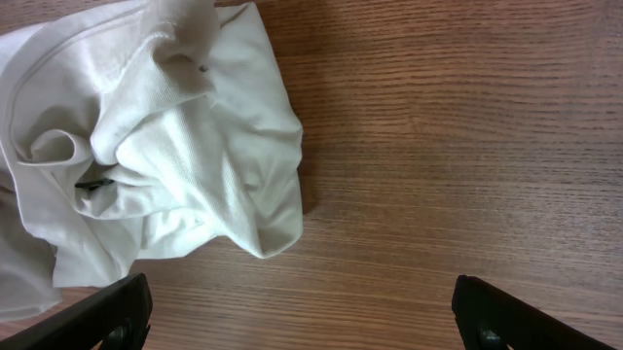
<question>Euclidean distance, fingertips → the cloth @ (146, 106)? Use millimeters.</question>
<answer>The cloth @ (146, 106) lies roughly 104 mm from the fingertips.</answer>
